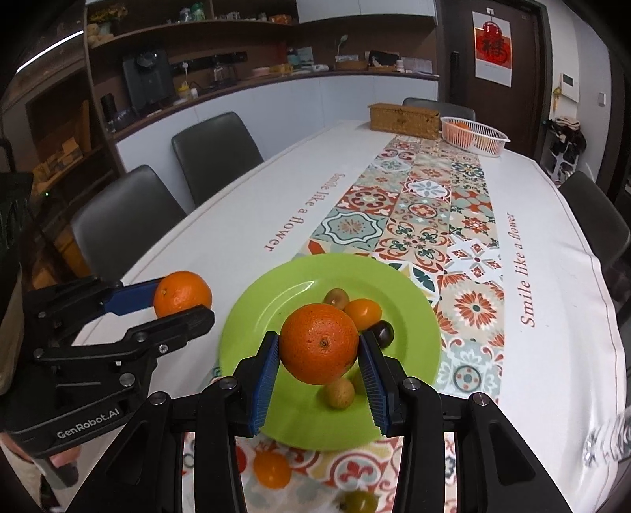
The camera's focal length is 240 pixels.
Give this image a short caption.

Grippers handling oranges over a green plate

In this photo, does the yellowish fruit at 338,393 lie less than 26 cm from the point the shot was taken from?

yes

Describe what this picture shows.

Two black grippers with blue pads each have an orange at their fingertips, over a dining table with a green plate of small fruits on a patterned white tablecloth.

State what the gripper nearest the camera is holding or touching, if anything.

The gripper has a large orange between its two blue-padded fingers.

